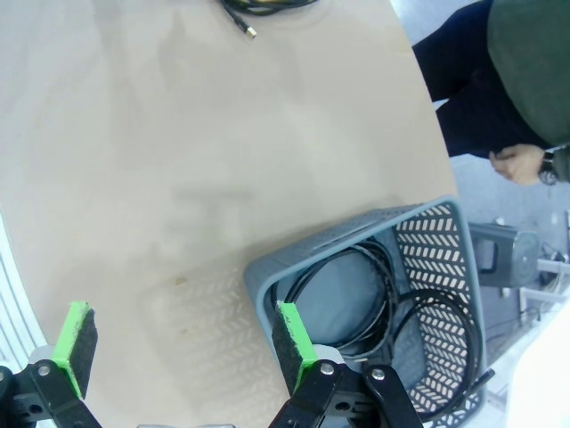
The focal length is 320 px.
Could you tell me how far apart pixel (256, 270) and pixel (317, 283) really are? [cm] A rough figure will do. 10 centimetres
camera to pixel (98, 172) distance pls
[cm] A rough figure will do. 32 centimetres
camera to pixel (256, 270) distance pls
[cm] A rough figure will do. 30 centimetres
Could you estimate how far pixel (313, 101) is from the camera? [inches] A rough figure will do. 14 inches
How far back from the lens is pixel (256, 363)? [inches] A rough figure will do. 14 inches
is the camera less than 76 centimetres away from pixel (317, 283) yes
